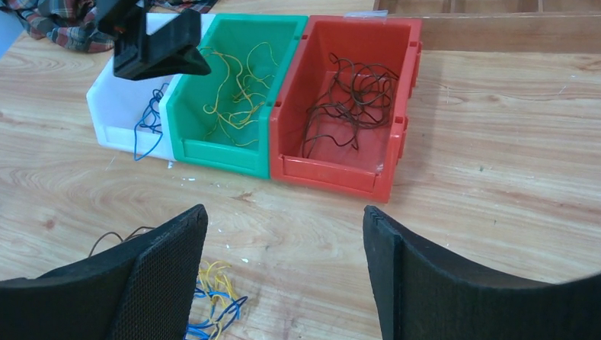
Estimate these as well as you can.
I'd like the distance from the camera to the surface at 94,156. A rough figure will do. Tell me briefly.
Depth: 45 cm.
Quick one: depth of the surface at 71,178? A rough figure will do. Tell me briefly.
It's 44 cm away.
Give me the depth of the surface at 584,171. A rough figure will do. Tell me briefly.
About 30 cm.
